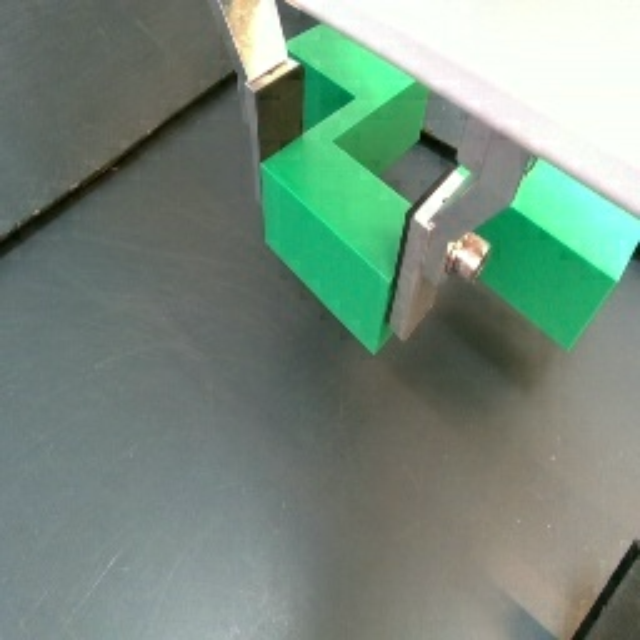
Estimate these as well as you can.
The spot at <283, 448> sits 15.7 cm from the camera.
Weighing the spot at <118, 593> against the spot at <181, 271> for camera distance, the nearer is the spot at <118, 593>.
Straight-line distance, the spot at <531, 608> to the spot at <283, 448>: 9.6 cm.
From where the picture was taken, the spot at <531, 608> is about 13.2 cm away.
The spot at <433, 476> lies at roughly 15.3 cm from the camera.
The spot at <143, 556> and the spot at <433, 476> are 11.0 cm apart.
